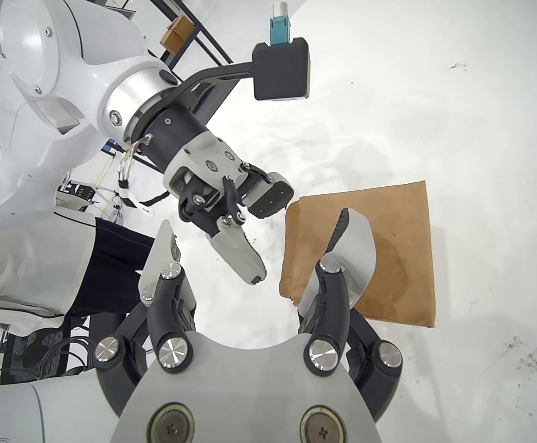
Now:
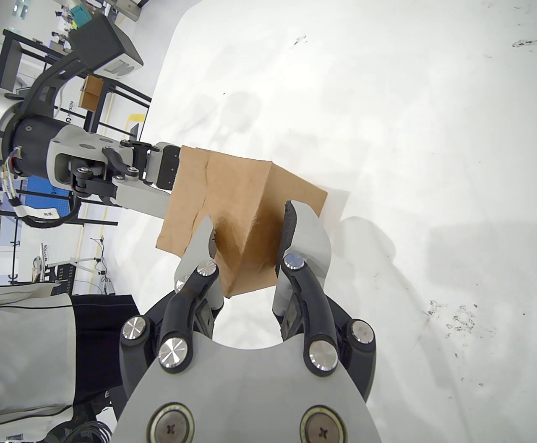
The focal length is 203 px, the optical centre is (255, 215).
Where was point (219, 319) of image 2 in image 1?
[272, 288]
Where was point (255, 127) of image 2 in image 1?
[375, 126]
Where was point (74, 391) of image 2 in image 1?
[72, 303]
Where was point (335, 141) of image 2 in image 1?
[467, 169]
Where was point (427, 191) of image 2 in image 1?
out of view
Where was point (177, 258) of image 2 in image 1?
hidden
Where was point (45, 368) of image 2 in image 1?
[53, 273]
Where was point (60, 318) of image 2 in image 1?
[82, 233]
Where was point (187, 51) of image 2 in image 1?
[311, 29]
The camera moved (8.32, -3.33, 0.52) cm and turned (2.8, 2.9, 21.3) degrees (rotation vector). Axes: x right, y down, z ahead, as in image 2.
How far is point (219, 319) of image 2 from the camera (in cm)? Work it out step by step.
Match in image 1: (272, 288)
Lens distortion: small
With the camera's turn undone = (272, 288) rotated by (-2.8, -2.9, -21.3) degrees = (290, 289)
Shift in x = 290 - 219 = 71 px
Pixels from centre = 290 - 255 = 35 px
Depth = (focal length * move right - pixels from centre * move ahead) / shift = (203 * 8.32 - 35 * 0.52) / 71 = (1688.96 - 18.2) / 71 = 1670.76 / 71 = 23.5 cm
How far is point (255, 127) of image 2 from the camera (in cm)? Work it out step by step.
Match in image 1: (375, 126)
Lens distortion: too large to triangulate
Depth by eye ~ 22.8 cm
